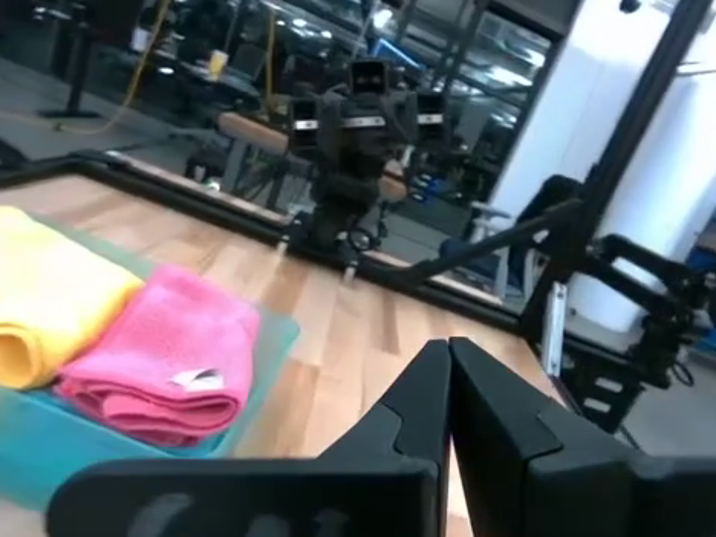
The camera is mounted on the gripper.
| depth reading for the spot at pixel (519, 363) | 0.693 meters |
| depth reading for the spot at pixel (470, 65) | 4.022 meters |
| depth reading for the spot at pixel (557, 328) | 0.728 meters |
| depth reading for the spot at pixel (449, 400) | 0.075 meters |
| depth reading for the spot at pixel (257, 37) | 3.626 meters |
